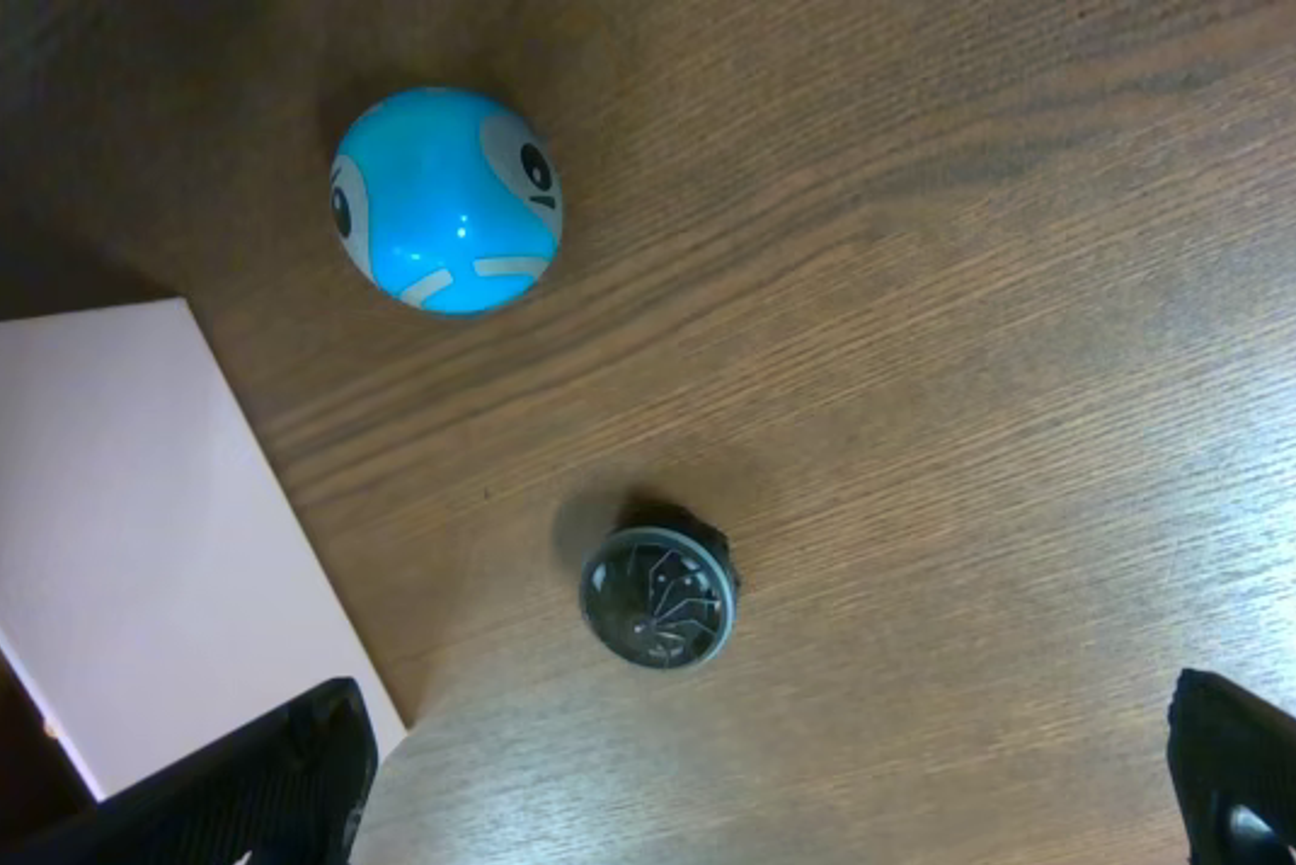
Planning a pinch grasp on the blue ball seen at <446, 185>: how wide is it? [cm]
5.8 centimetres.
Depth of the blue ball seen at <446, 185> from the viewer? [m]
0.195 metres.
